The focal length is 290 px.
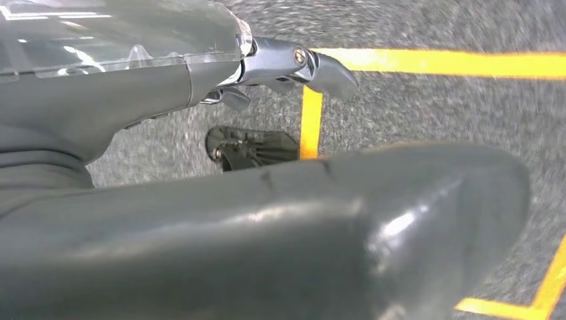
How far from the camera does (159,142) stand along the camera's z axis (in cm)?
43.5
